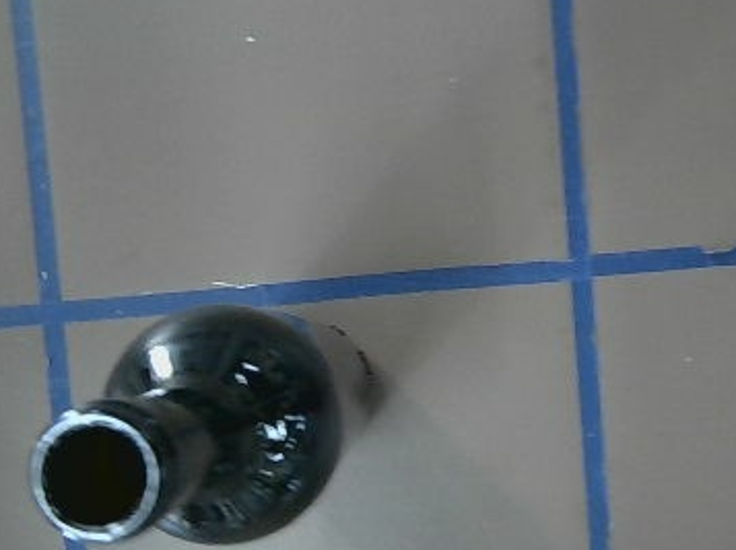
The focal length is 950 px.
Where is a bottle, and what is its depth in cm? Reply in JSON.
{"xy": [213, 437], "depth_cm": 22.8}
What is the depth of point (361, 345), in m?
0.433
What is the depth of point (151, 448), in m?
0.190
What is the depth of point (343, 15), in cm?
42.5
